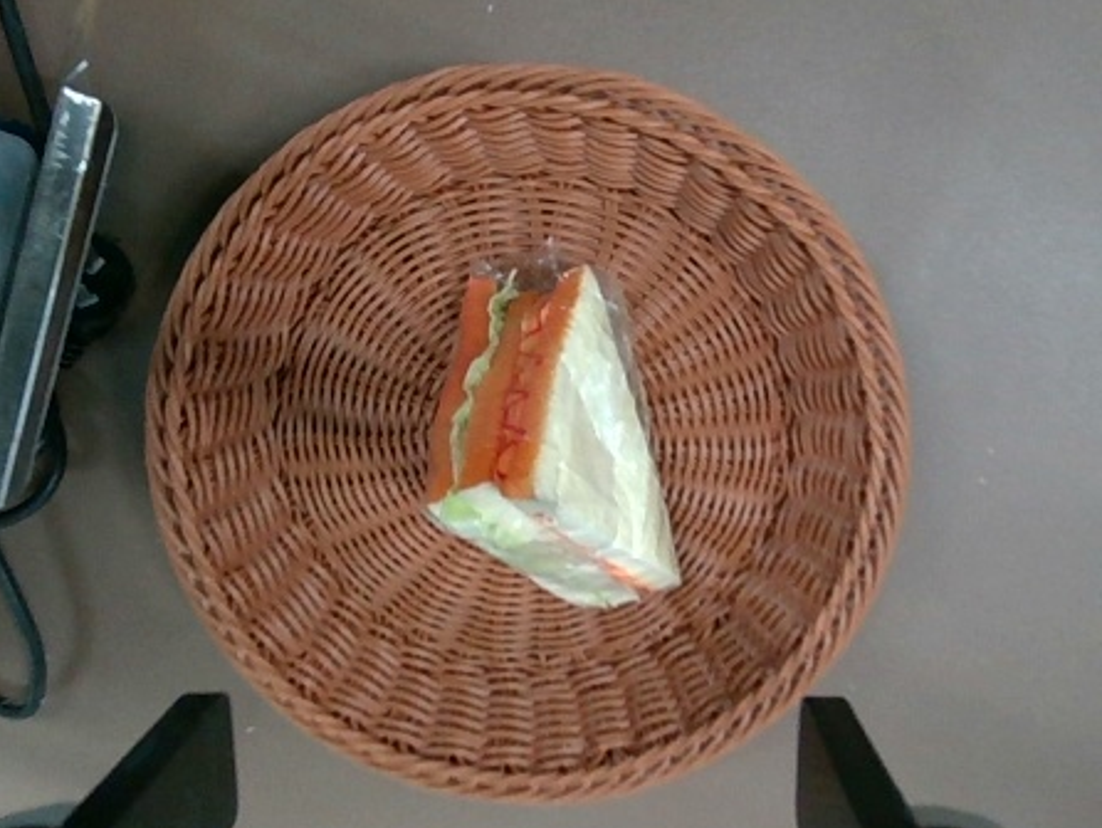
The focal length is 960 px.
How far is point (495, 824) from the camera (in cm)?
46.4
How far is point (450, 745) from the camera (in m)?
0.403
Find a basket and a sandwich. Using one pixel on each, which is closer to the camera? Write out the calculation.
Basket: pixel (786, 290), depth ≈ 37.3 cm
Sandwich: pixel (537, 448), depth ≈ 29.1 cm
Comparison: 29.1 < 37.3
Closer: sandwich
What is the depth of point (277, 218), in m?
0.354
